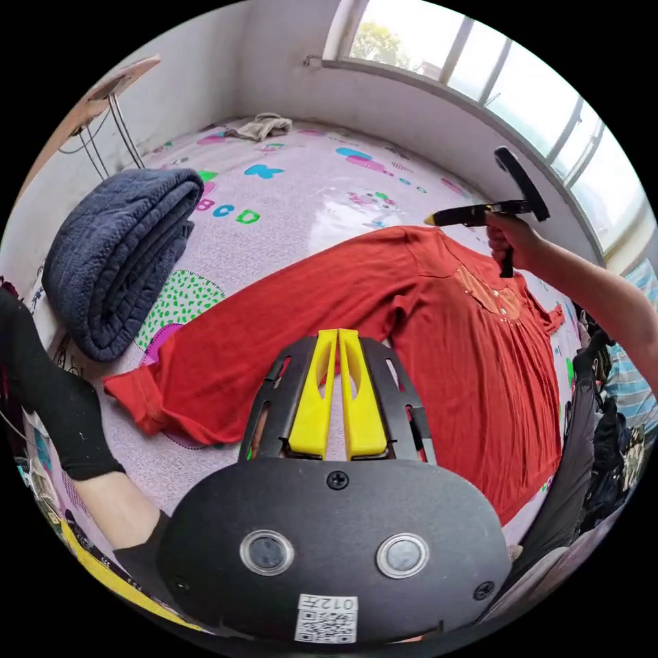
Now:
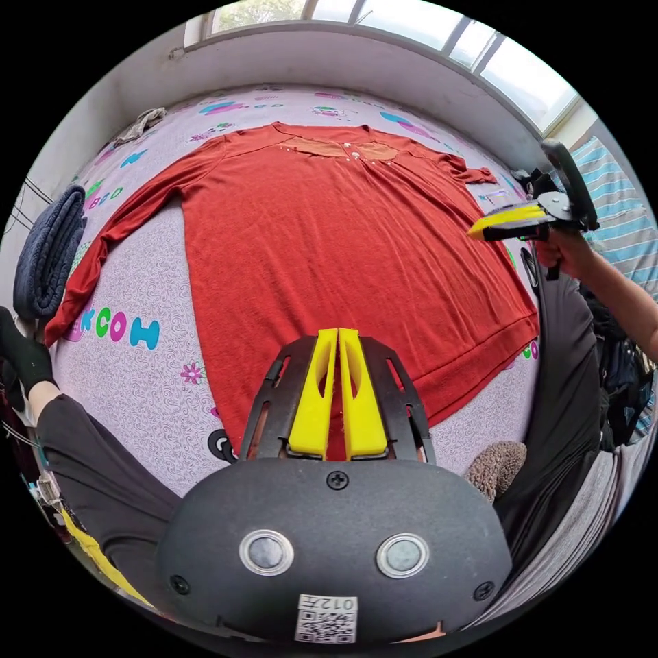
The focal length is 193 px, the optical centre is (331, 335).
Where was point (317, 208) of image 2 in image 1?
[488, 389]
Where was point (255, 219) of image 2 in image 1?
[455, 394]
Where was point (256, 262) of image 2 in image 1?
[455, 444]
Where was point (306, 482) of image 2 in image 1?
on the gripper
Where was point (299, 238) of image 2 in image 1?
[478, 422]
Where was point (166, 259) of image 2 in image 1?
hidden
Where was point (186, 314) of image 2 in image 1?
hidden
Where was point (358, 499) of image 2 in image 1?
on the gripper
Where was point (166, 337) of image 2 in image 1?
hidden
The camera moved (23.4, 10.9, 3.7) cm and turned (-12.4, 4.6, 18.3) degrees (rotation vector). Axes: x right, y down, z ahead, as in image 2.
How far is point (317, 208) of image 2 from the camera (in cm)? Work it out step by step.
Match in image 1: (488, 389)
Lens distortion: too large to triangulate
Estimated depth ~ 20.5 cm
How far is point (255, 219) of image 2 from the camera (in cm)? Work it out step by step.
Match in image 1: (455, 394)
Lens distortion: too large to triangulate
Estimated depth ~ 18.8 cm
